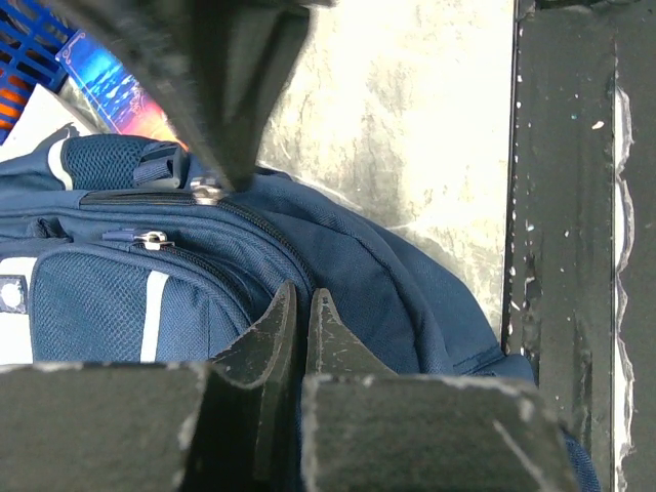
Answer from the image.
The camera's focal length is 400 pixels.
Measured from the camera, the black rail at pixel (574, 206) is ten inches away.
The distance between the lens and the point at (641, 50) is eleven inches.
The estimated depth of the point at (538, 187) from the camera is eleven inches.
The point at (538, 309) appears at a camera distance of ten inches.
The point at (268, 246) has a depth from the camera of six inches.
